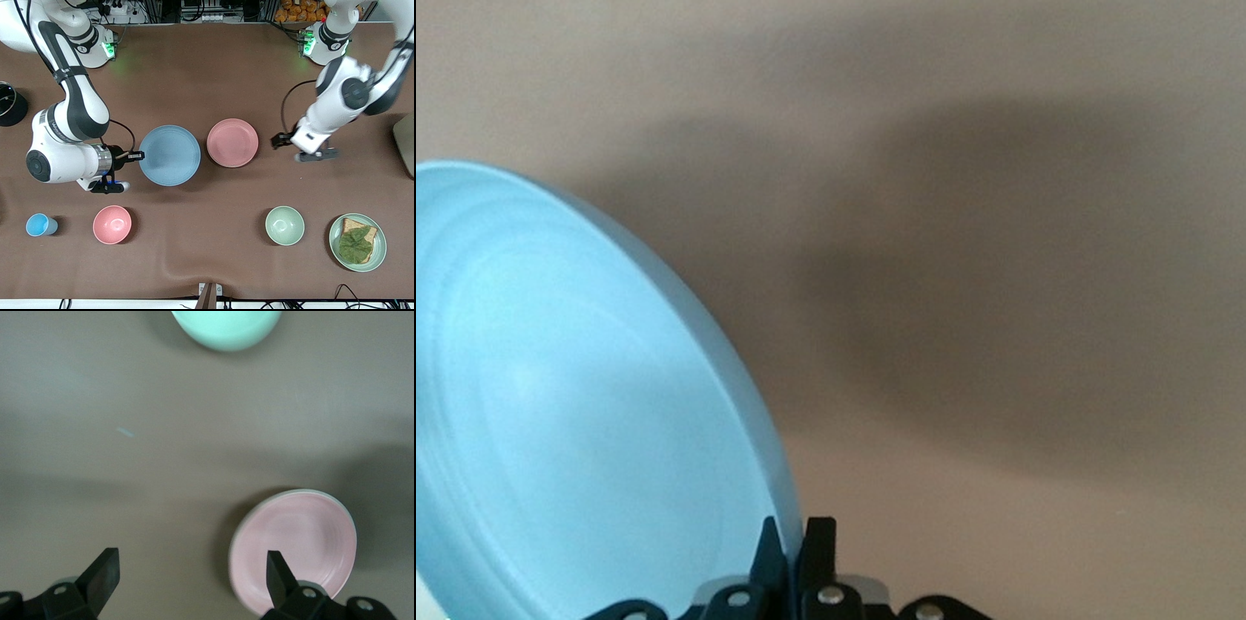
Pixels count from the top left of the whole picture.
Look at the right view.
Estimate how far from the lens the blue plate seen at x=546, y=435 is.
7.8 inches

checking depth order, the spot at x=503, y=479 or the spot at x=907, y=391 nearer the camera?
the spot at x=503, y=479

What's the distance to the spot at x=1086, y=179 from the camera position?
10.6 inches

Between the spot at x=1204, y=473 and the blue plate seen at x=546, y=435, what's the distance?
12.5 inches

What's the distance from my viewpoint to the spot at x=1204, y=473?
12.1 inches

